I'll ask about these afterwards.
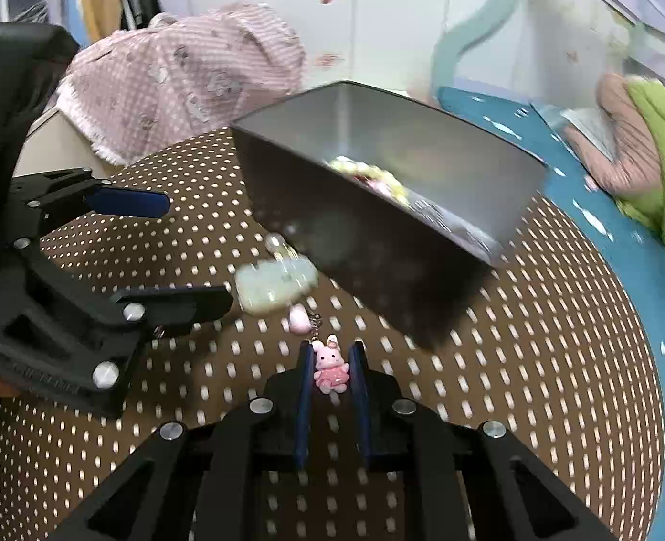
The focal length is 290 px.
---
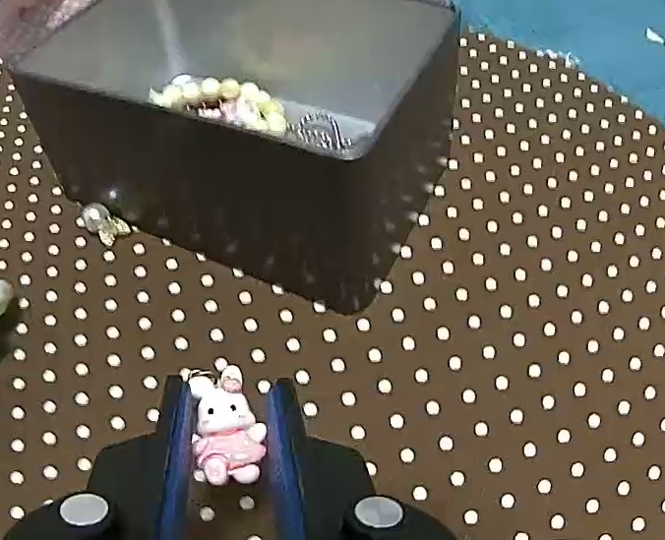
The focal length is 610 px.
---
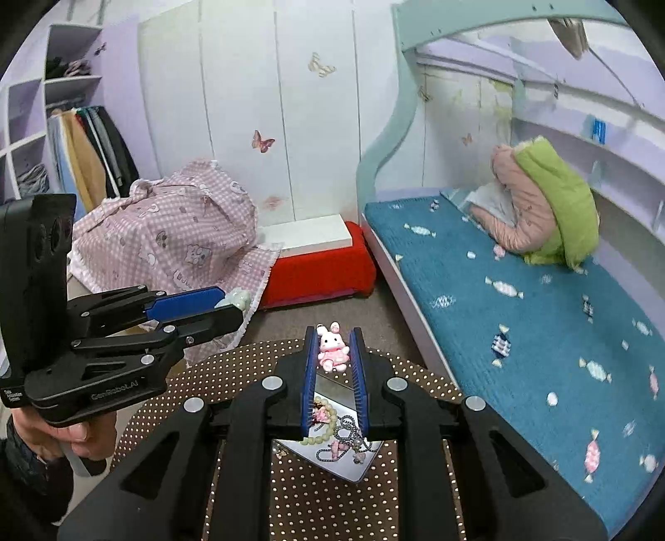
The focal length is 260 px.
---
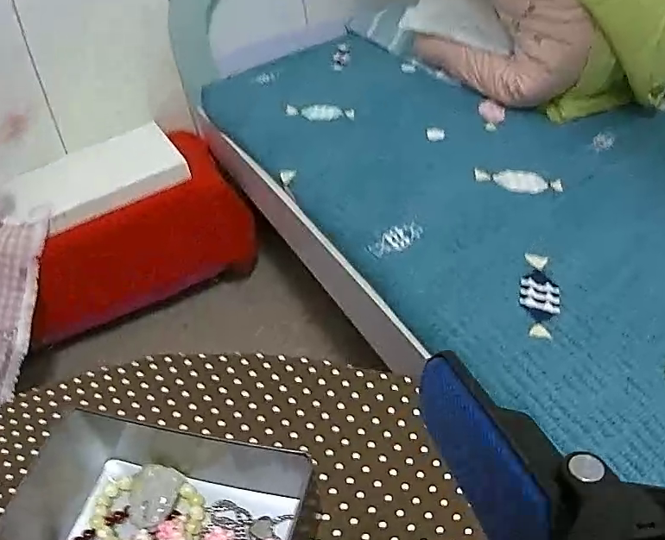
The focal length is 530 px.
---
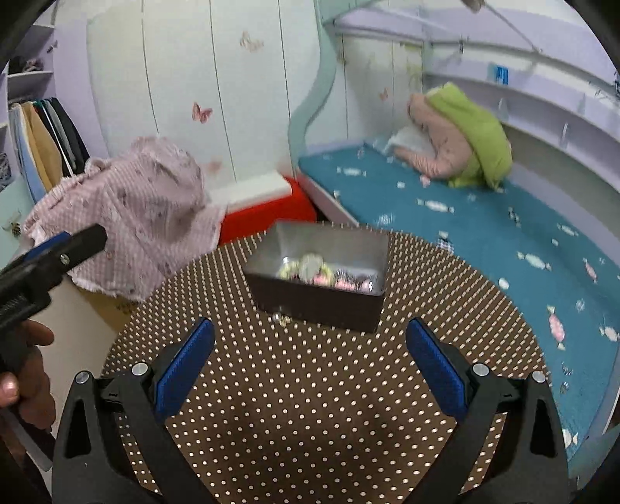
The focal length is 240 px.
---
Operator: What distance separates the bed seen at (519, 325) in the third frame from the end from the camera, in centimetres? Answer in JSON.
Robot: {"estimate_cm": 67}
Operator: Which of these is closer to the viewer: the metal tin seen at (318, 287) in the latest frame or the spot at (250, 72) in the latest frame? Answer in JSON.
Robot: {"estimate": "metal tin seen at (318, 287) in the latest frame"}
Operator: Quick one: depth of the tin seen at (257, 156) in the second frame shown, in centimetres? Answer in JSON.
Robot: {"estimate_cm": 16}
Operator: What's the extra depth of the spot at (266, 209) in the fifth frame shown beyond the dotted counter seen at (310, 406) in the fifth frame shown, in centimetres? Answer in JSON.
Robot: {"estimate_cm": 105}
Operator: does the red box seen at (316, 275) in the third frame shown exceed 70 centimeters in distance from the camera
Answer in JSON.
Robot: {"estimate": true}
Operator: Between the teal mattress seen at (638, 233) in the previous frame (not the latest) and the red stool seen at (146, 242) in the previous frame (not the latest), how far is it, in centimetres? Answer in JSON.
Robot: {"estimate_cm": 106}
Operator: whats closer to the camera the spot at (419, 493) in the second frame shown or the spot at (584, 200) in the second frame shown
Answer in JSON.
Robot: {"estimate": "spot at (419, 493) in the second frame shown"}
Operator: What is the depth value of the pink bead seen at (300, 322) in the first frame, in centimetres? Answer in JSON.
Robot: {"estimate_cm": 14}
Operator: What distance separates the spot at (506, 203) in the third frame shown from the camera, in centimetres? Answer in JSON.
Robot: {"estimate_cm": 101}
